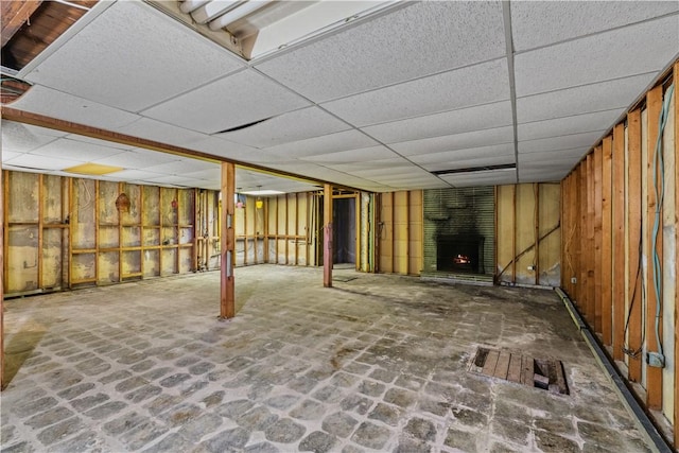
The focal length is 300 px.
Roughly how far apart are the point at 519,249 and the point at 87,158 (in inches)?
333

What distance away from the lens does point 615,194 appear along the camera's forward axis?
9.45 ft

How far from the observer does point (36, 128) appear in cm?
311

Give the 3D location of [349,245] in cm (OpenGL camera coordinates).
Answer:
(38, -72, -1111)

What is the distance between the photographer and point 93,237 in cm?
665

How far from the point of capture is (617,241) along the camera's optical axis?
2.83 meters

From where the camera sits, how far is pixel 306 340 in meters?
3.50

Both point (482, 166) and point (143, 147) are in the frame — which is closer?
point (143, 147)

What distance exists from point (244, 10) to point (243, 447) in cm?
242

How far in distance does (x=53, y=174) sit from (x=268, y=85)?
647 cm

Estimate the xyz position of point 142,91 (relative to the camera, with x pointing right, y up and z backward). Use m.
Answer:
(-1.45, 0.99, -2.17)

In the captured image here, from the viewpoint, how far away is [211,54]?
1689 millimetres

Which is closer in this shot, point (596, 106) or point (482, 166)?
point (596, 106)

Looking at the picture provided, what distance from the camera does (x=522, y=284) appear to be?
671 cm

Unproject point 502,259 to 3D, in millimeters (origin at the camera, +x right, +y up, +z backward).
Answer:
(3841, -776, -6961)

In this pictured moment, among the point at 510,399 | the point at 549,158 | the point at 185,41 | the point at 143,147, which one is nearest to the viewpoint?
the point at 185,41

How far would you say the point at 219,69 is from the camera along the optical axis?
6.08 feet

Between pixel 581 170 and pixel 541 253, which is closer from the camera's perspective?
pixel 581 170

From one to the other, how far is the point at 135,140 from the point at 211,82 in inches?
76.9

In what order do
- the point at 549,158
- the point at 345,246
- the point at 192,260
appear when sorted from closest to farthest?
the point at 549,158
the point at 192,260
the point at 345,246

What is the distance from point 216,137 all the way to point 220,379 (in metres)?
2.47

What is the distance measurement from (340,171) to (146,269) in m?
5.84

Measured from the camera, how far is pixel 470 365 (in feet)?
9.47
